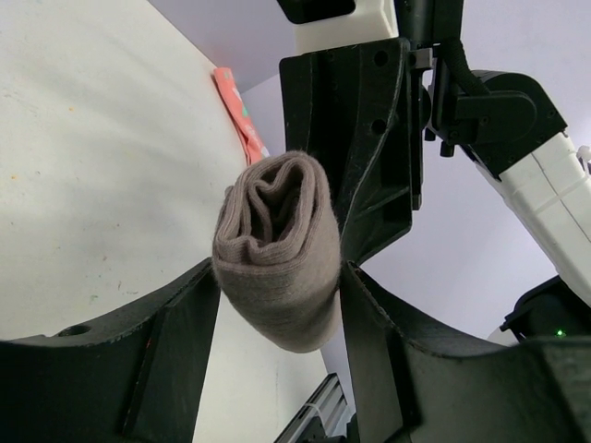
Distance from the fingertips to the taupe sock located at x=275, y=254: 5.6cm.
